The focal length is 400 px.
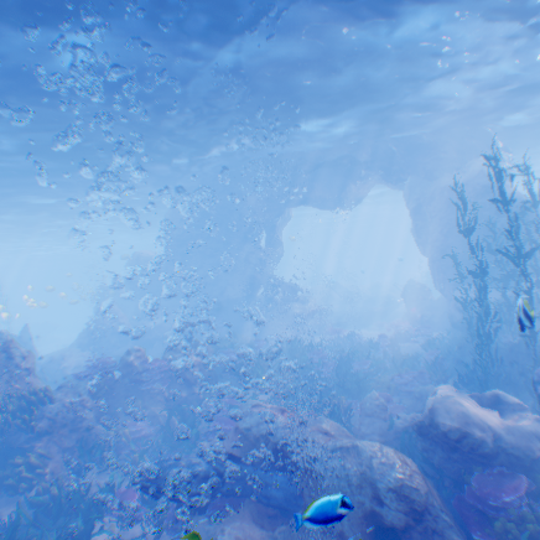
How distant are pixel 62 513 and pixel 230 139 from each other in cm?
1694

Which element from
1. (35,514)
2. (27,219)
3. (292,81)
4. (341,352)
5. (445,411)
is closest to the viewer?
(445,411)

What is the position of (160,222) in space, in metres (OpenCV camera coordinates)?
(-12.45, -5.65, 47.20)

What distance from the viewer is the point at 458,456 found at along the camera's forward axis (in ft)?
29.2

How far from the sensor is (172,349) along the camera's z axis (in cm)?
1571

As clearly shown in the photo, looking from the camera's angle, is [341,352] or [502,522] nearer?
[502,522]

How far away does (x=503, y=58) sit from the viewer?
14766mm

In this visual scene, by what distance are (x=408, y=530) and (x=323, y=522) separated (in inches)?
200

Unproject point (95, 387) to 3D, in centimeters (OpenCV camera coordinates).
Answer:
(-555, 376, 1359)

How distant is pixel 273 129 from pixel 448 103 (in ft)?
29.6

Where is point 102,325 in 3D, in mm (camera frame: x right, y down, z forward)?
(-10639, 3482, 26816)

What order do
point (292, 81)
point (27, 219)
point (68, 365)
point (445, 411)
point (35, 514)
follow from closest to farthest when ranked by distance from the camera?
point (445, 411)
point (35, 514)
point (292, 81)
point (68, 365)
point (27, 219)

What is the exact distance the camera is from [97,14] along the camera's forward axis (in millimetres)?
10385

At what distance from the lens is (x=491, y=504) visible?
7540 millimetres

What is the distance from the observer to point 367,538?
7.24 meters

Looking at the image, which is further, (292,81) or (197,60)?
(292,81)

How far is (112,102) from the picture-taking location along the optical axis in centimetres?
1543

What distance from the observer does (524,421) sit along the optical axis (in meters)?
9.08

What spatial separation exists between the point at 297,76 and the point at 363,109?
17.6 ft

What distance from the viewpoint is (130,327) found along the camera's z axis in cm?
2750

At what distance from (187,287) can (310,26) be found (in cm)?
2203

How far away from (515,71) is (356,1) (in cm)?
994
